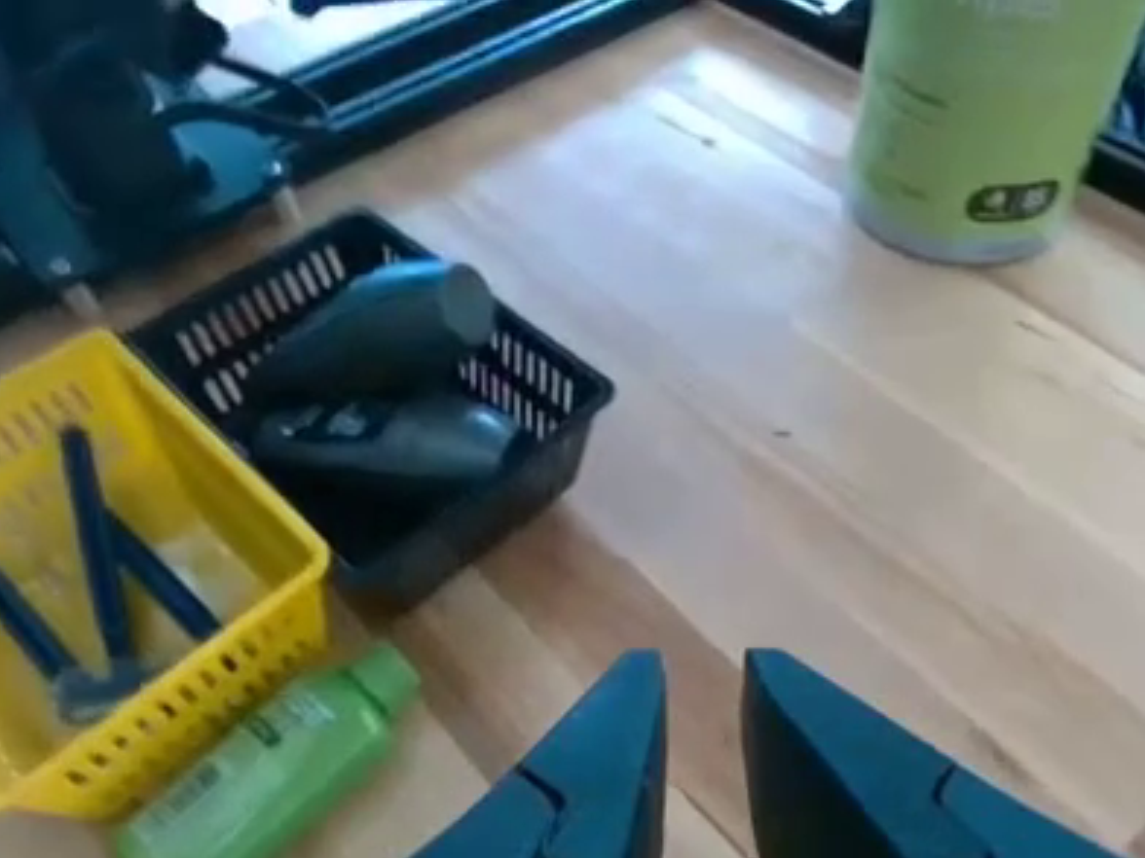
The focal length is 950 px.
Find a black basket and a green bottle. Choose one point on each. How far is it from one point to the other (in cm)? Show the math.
Black basket: at (404, 547), depth ≈ 28.8 cm
Green bottle: at (305, 748), depth ≈ 28.3 cm
Difference across the image ≈ 6.7 cm
Depth difference = 28.8 − 28.3 = 0.5 cm
Straight-line distance = √(difference across the image² + depth difference²) = √(6.7² + 0.5²) = 6.7 cm
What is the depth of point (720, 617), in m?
0.333
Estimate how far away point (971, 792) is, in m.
0.070
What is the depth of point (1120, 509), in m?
0.354
